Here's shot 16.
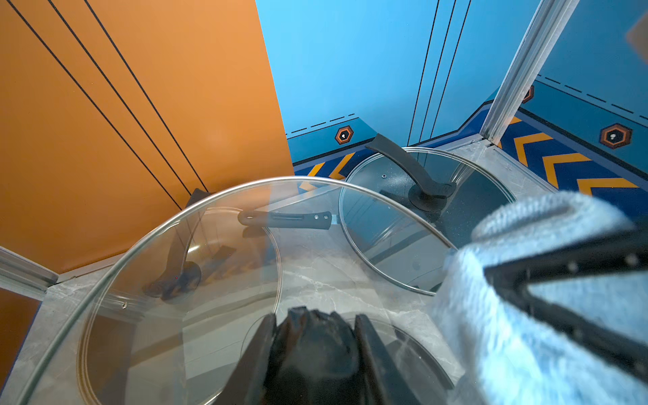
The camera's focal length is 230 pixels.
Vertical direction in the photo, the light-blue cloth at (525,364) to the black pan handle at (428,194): up.
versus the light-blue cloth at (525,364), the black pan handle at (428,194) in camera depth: farther
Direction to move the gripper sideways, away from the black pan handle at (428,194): left.
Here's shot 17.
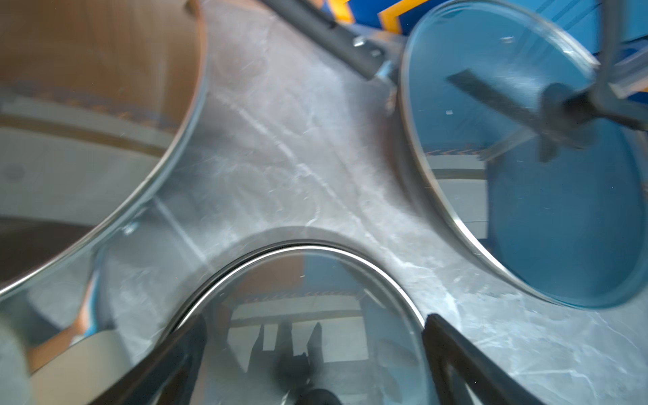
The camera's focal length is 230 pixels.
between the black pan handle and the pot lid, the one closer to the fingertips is the pot lid.
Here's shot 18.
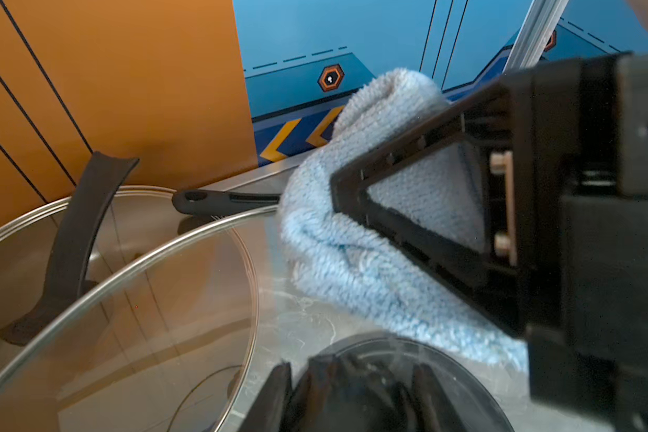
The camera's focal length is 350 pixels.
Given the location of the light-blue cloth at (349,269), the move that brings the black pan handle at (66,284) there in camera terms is 22.8 cm to the right, 4.6 cm up and 15.1 cm back.
